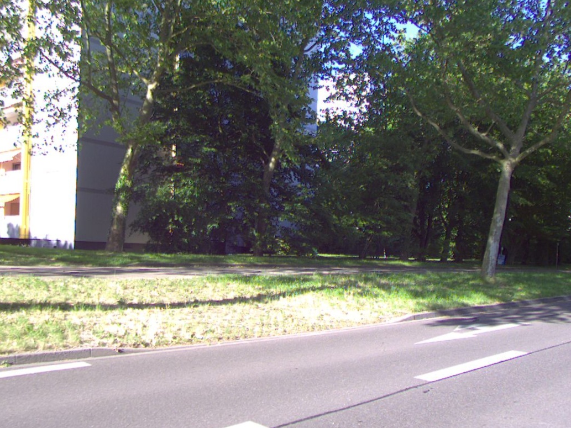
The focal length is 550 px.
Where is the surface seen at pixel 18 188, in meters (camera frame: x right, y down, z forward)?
(-16.55, -1.61, 32.35)

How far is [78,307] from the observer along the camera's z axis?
9.05m

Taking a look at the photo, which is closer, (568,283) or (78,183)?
(568,283)

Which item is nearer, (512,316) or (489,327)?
(489,327)

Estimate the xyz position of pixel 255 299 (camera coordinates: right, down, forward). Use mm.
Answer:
(-684, 1849, 12214)

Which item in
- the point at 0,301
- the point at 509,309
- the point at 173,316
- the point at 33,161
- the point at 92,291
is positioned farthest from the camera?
the point at 33,161

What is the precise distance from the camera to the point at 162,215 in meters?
23.9

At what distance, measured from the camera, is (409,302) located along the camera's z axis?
13564 mm

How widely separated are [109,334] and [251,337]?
2.43 meters

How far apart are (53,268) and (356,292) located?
8.06 m

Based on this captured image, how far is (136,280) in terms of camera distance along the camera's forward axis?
40.3 feet

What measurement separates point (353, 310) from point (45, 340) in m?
7.13

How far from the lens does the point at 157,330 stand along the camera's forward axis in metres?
8.56

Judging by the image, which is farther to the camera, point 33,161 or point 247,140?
point 33,161

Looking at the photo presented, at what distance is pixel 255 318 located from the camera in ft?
34.0

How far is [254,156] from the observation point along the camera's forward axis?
31.7 meters

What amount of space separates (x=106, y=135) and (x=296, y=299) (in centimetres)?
2236

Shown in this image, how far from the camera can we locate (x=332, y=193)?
29113mm

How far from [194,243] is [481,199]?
21870 millimetres

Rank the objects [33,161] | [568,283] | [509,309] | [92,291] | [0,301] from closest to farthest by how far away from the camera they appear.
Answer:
[0,301], [92,291], [509,309], [568,283], [33,161]

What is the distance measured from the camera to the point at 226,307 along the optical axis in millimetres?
11035

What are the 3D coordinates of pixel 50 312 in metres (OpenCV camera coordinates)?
(-3.78, 1.51, 8.35)

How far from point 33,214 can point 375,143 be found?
2053cm
